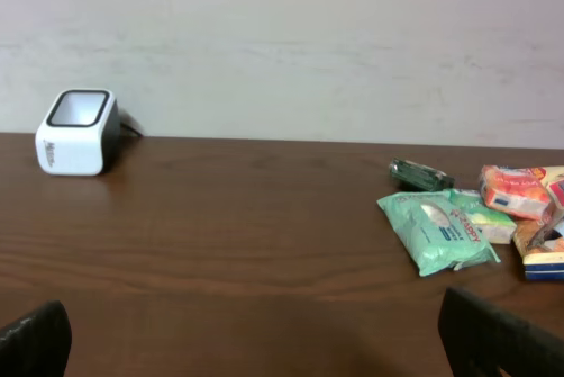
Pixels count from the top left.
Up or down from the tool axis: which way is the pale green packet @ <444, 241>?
Down.

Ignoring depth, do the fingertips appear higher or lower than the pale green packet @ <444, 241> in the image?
Lower.

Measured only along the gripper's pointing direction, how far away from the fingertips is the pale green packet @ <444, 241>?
22.6 centimeters.

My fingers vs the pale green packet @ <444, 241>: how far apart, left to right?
18.9 centimeters right.

